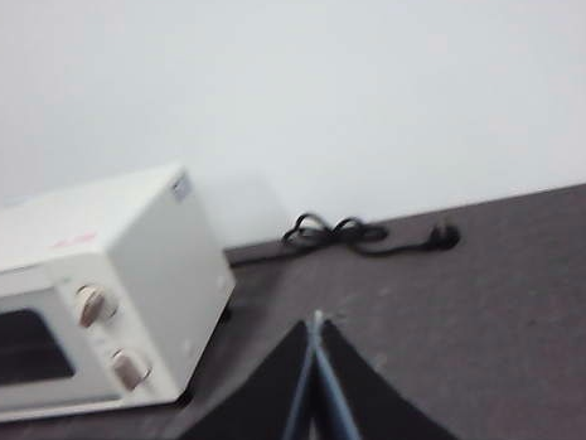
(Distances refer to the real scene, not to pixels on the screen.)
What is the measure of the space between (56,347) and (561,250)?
551mm

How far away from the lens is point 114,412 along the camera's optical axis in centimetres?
62.5

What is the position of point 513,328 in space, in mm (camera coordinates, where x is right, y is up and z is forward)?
(217, -107, 552)

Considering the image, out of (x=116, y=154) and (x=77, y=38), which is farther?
(x=116, y=154)

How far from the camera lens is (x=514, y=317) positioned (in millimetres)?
567

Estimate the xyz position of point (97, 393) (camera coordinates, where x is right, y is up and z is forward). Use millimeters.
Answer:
(-188, -168, 559)

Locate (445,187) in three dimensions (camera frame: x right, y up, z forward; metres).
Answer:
(0.217, 0.047, 0.801)

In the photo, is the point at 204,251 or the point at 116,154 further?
the point at 116,154

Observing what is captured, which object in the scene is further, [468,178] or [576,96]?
[468,178]

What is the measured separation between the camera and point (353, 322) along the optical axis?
25.52 inches

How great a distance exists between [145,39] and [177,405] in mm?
475

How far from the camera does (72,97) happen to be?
82.8 cm

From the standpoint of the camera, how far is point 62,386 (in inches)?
22.17

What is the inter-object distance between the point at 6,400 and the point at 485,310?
49.6 centimetres

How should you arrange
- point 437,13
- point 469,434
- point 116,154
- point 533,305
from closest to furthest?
point 469,434 → point 533,305 → point 437,13 → point 116,154

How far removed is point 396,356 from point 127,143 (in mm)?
510

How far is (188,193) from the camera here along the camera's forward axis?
70.6cm

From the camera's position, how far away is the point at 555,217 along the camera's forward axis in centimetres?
72.7

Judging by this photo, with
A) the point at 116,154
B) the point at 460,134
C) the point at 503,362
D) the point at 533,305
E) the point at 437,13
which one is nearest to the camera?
the point at 503,362

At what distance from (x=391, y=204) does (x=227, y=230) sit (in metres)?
0.26

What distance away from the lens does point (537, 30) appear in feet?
2.25

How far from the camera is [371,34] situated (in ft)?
2.38

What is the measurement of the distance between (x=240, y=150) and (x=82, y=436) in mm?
422
